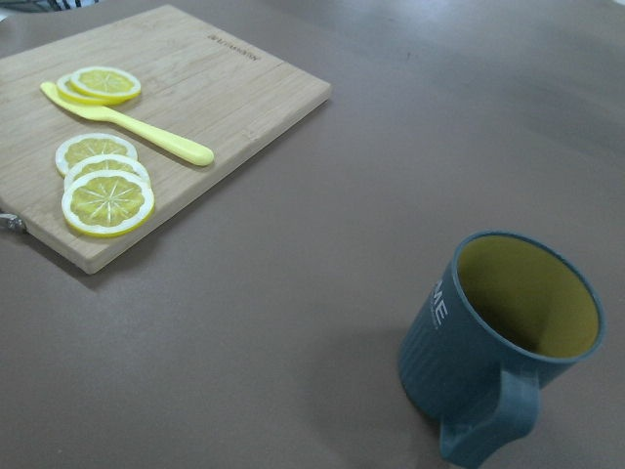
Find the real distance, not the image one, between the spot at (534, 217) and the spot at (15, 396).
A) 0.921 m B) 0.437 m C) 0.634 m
B)
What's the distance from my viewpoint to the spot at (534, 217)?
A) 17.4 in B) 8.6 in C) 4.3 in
A)
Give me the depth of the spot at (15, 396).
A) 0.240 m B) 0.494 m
A)
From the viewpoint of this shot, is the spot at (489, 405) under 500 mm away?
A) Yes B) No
A)
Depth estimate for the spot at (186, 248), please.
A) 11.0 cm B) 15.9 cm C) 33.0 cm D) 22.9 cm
C)
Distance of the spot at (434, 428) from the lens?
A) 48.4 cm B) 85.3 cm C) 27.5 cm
C)
